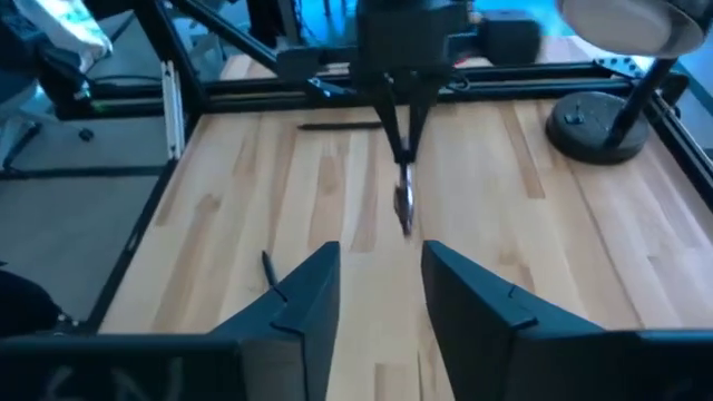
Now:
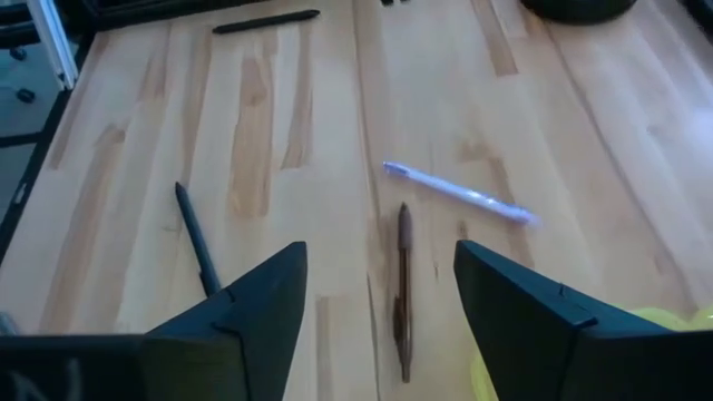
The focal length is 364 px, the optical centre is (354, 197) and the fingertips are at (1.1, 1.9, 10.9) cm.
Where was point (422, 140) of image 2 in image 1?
[466, 243]
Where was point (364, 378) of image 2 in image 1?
out of view
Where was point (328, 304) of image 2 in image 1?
[384, 371]
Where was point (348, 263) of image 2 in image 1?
[402, 340]
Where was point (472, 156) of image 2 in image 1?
[506, 261]
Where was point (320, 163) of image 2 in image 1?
[382, 251]
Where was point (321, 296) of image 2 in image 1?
[378, 363]
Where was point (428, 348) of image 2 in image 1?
out of view
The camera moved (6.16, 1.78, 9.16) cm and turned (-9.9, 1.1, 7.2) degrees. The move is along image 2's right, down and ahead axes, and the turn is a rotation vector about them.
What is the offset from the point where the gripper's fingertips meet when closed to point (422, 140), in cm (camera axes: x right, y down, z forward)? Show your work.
Same point in image 1: (466, 243)
Lens distortion: small
With the camera's turn undone = (466, 243) rotated by (9.9, -1.1, -7.2) degrees = (459, 166)
Parallax in x = 459 - 422 = 37 px
Pixels from centre = 459 - 354 = 105 px
Depth = (focal length × move right - pixels from centre × move ahead) / parallax = (364 × 6.16 - 105 × 9.16) / 37 = (2242.24 - 961.8) / 37 = 1280.44 / 37 = 34.6 cm
Right of the camera = (x - centre x) × depth / focal length = (422 - 354) × 34.6 / 364 = 6.5 cm
Down from the camera = (y - centre y) × depth / focal length = (140 - 197) × 34.6 / 364 = -5.4 cm
From the fingertips = (right, down, depth) - fingertips = (6.5, -5.4, 34.6) - (1.1, 1.9, 10.9) = (5.4, -7.3, 23.7) cm
Between the fingers? no
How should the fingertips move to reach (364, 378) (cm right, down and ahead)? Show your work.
Same point in image 1: out of view, so can't triangulate
Depth ≈ 26.3 cm
Right of the camera = (x - centre x) × depth / focal length = (364 - 354) × 26.3 / 364 = 0.7 cm
Down from the camera = (y - centre y) × depth / focal length = (378 - 197) × 26.3 / 364 = 13.1 cm
From the fingertips = (right, down, depth) - fingertips = (0.7, 13.1, 26.3) - (1.1, 1.9, 10.9) = (-0.4, 11.2, 15.4) cm
Between the fingers? no
